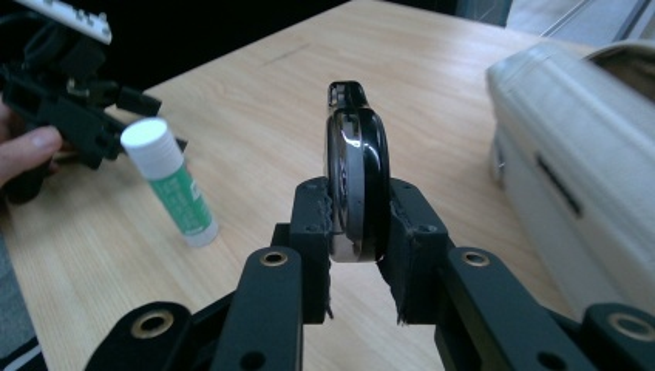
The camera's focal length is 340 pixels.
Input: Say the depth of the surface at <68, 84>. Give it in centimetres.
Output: The depth is 25.8 centimetres.
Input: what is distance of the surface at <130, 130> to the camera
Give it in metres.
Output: 0.187 metres.
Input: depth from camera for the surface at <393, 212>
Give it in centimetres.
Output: Estimated at 8.6 centimetres.
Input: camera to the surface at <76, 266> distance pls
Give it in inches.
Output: 9.6 inches or so.
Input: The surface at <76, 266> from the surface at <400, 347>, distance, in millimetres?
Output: About 233 millimetres apart.
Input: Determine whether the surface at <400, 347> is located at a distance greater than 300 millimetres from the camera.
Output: No.
